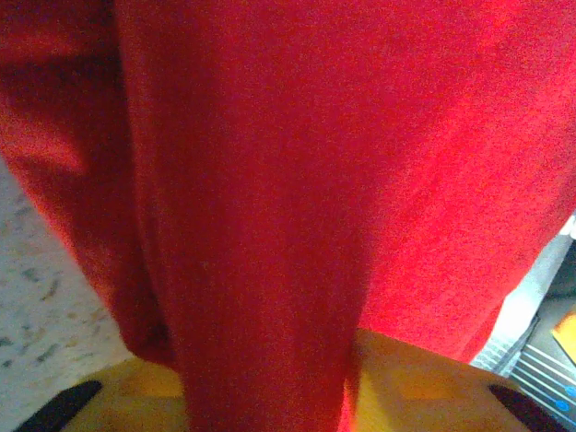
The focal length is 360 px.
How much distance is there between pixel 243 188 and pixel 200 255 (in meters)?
0.014

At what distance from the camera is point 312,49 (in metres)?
0.067

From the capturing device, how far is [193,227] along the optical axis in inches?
2.45

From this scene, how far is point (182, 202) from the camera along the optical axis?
61mm

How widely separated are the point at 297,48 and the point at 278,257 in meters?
0.040

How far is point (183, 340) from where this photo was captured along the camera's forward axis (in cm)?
6.8

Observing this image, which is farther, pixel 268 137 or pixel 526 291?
pixel 526 291

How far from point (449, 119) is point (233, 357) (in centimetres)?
8.6

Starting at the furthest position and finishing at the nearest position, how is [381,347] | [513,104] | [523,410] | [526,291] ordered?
[526,291] → [513,104] → [381,347] → [523,410]

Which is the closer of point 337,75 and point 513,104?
point 337,75

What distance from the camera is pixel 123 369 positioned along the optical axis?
6.8cm

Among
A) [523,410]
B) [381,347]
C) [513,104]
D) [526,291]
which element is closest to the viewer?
[523,410]

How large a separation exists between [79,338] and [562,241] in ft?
1.749

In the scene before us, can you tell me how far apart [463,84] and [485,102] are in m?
0.016

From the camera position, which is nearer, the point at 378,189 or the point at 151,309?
the point at 151,309

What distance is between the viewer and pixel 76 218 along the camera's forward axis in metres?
0.057

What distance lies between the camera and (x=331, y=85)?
0.238 feet

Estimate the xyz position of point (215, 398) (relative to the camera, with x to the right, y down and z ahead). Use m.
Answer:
(-0.013, 0.031, 0.062)

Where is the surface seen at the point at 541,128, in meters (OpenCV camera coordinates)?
(0.100, -0.035, 0.140)

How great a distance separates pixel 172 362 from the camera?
0.229 feet

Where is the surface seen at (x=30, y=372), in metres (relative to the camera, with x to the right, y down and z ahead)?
(-0.046, 0.028, 0.064)

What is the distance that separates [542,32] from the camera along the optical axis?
112mm
